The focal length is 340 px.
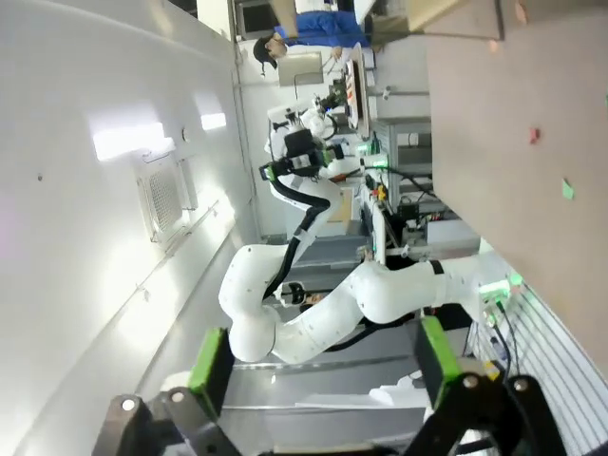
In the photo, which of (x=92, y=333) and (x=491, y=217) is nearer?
(x=491, y=217)

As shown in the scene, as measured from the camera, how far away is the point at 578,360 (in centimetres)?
45.9

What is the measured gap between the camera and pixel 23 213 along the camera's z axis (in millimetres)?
1346

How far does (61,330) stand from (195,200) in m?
2.232

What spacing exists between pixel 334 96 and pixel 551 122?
2.123 metres

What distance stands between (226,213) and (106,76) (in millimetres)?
2854

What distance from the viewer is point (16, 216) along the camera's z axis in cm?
129.5

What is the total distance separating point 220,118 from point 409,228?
3540 millimetres

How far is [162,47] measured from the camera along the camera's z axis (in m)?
2.985

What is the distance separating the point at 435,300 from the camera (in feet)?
2.528

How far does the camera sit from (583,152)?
0.967ft

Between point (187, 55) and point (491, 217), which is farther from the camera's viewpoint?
point (187, 55)

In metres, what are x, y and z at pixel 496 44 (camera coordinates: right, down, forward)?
(0.315, -0.314, 0.437)

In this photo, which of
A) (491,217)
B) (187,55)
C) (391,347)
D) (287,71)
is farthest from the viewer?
(287,71)

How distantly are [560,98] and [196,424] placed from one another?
47.7cm

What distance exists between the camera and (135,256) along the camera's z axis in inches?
95.35

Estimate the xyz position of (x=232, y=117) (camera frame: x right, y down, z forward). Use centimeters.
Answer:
(-123.0, -199.6, 546.9)

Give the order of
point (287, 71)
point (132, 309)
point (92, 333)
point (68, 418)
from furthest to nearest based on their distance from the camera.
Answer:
point (287, 71)
point (132, 309)
point (92, 333)
point (68, 418)

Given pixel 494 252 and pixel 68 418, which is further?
pixel 68 418

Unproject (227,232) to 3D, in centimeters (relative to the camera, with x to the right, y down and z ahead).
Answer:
(-107.9, -3.9, 468.4)

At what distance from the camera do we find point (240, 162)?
225.09 inches

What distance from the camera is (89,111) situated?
1.915 m

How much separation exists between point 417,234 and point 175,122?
8.686ft
